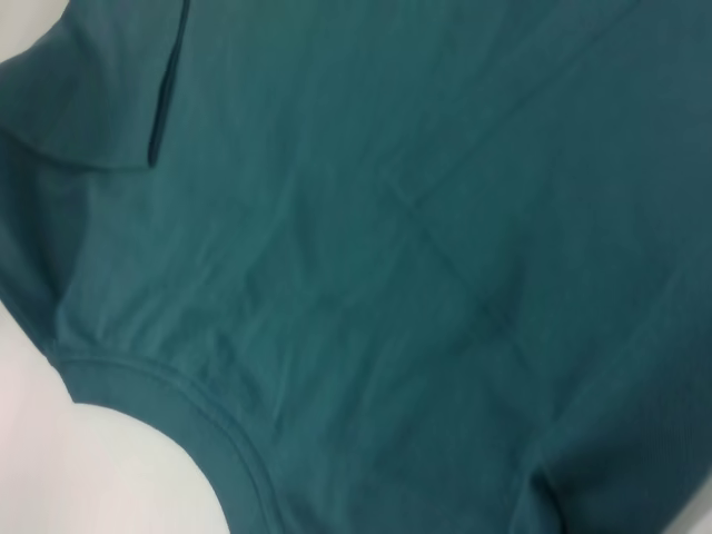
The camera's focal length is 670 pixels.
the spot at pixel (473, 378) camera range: 8.9 inches.
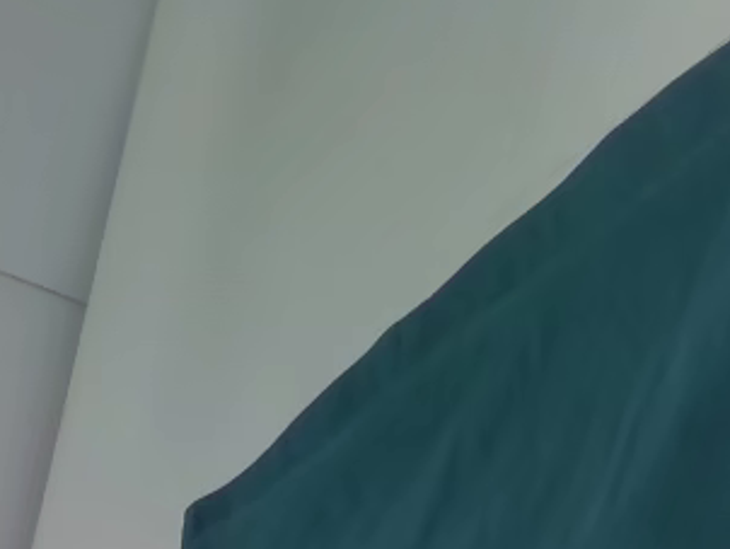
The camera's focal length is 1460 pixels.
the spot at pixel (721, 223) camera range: 17.4 inches.
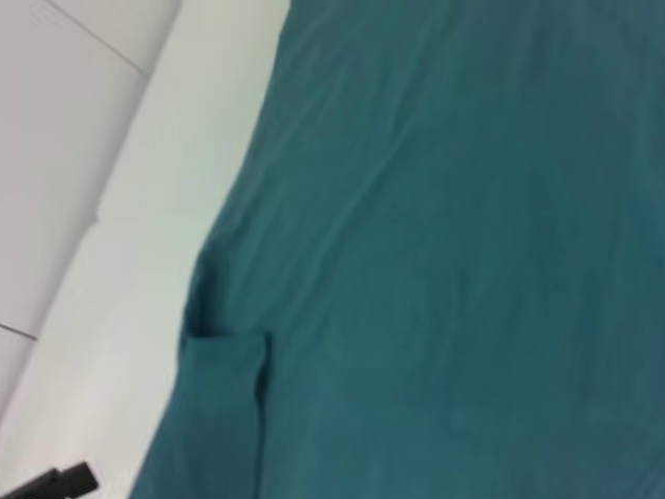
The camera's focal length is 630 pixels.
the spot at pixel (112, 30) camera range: 34.3 inches.
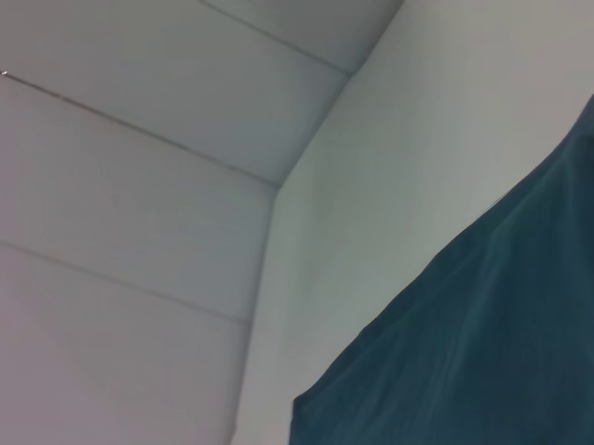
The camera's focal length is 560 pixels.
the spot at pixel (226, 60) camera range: 44.3 inches.
